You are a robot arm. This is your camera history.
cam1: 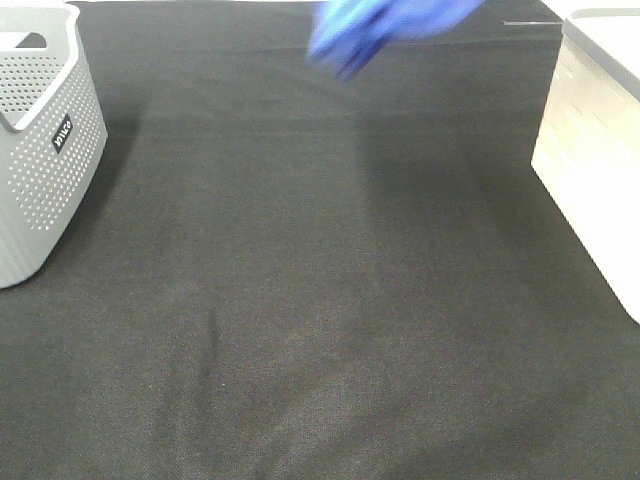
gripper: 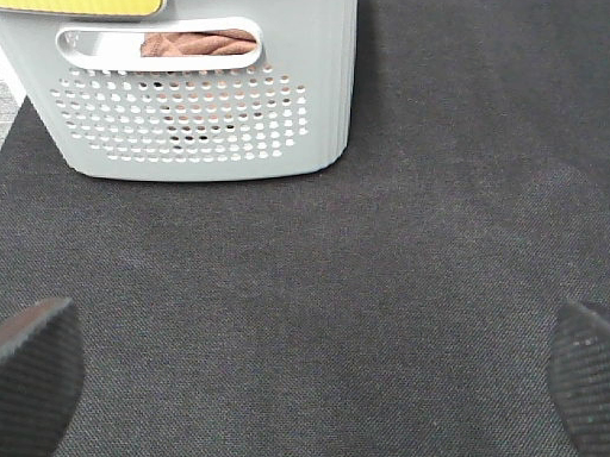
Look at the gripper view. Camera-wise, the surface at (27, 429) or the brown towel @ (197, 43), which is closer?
the surface at (27, 429)
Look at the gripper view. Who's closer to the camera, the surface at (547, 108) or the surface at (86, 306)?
the surface at (86, 306)
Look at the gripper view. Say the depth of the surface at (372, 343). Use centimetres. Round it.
approx. 35 cm
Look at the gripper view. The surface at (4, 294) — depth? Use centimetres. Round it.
approx. 39 cm
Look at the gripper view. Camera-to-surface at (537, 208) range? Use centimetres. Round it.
approx. 40 cm
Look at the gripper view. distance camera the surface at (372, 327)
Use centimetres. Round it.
approx. 36 cm
